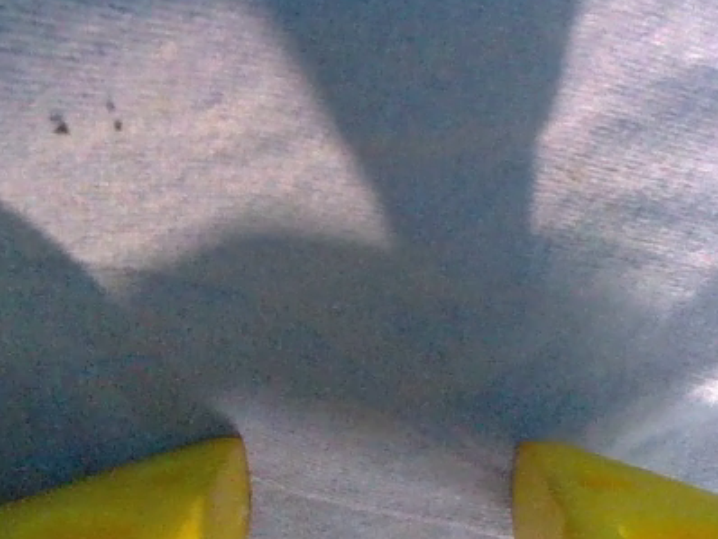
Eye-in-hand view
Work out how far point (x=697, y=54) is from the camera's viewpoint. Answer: Close to 0.085 m.
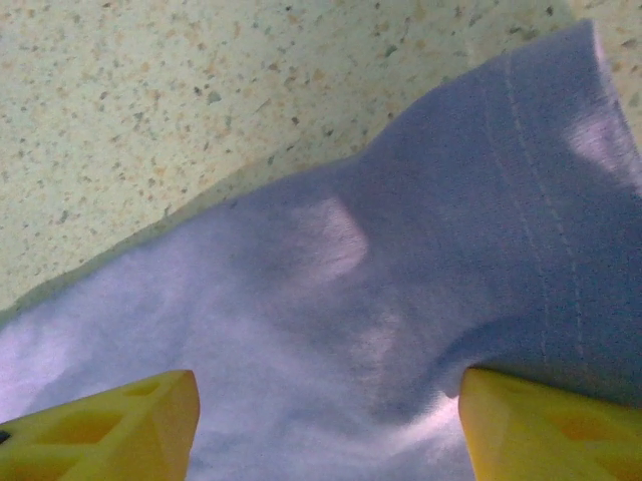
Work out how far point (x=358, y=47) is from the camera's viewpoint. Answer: Close to 0.105 m.
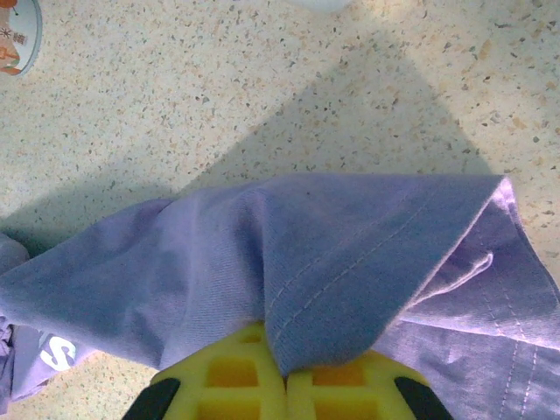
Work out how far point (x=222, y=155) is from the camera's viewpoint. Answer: Close to 0.204 m.
